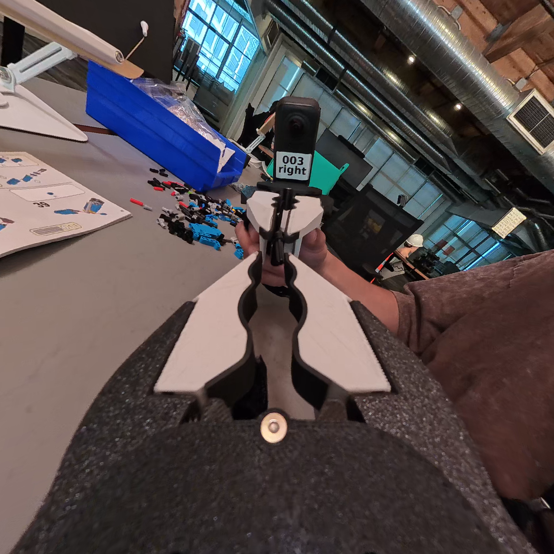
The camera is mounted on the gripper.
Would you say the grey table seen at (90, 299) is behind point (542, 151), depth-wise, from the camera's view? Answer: No
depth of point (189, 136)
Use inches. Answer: 17.7in
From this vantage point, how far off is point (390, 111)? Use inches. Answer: 184.8in
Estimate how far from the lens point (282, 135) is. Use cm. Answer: 24.5cm
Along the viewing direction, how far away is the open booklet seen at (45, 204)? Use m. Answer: 0.228m
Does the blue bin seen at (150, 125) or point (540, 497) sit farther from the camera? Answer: The blue bin seen at (150, 125)
